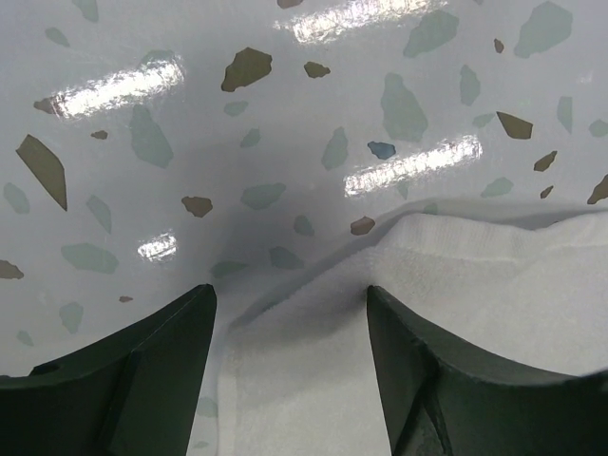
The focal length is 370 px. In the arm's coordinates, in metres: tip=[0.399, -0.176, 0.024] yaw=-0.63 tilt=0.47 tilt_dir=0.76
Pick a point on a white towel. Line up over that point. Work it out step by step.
White towel: pixel (522, 294)
Where the gripper would land: (288, 279)
Error right in the image ≈ 0.113 m
Error up in the image ≈ -0.016 m
Image right, in the arm's axes = (cos(yaw), sin(yaw)) = (cos(-0.63), sin(-0.63)) = (0.808, -0.589)
Image up, in the arm's axes = (-sin(yaw), cos(yaw)) = (0.589, 0.808)
Move = error right × image right + error up × image up = 0.113 × (0.808, -0.589) + (-0.016) × (0.589, 0.808) = (0.082, -0.079) m
Target = tip + move = (0.399, -0.176) + (0.082, -0.079) = (0.481, -0.255) m
Length of the move = √(0.082² + (-0.079)²) = 0.114 m
Lined up before moving (within 0.02 m)? 0.114 ≥ 0.02, so no
